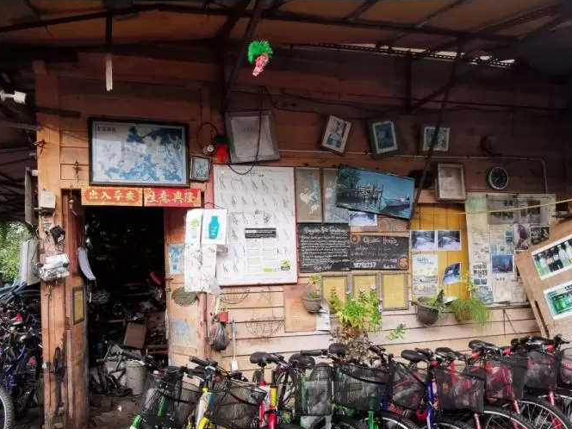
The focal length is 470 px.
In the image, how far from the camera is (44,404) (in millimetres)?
4226

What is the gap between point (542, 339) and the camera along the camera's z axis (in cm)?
406

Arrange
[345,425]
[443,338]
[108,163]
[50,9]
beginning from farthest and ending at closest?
[443,338]
[108,163]
[50,9]
[345,425]

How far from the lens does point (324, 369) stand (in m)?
3.17

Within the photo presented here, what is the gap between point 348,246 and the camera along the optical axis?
5.24 m

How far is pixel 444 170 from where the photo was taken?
224 inches

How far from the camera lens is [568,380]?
13.0 feet

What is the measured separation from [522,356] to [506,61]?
152 inches

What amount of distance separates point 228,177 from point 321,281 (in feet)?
4.96

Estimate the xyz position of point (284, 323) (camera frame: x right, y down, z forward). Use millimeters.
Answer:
(-18, 1181, 4912)

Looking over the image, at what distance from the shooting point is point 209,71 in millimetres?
5033

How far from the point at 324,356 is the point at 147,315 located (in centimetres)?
428

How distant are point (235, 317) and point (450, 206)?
2938 mm

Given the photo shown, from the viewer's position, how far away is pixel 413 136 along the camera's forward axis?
572 cm

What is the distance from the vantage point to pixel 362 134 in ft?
18.1

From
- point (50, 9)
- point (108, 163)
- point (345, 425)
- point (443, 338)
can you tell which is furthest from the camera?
point (443, 338)

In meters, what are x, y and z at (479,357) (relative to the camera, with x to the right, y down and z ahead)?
(1.56, 1.16, 3.76)

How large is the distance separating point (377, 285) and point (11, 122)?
4139mm

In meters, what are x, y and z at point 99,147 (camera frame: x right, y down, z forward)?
(-1.84, -0.64, 4.57)

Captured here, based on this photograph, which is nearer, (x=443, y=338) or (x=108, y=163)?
(x=108, y=163)

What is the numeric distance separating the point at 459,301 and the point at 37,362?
511 cm

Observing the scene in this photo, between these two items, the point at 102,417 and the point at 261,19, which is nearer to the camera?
the point at 261,19
